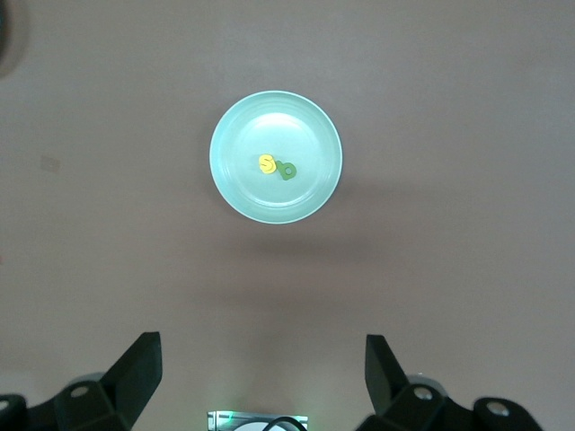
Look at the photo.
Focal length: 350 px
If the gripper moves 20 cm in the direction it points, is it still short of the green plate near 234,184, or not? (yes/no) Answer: Yes.
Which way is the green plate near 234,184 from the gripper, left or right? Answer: Left.
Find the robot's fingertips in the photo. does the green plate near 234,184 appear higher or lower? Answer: Higher.
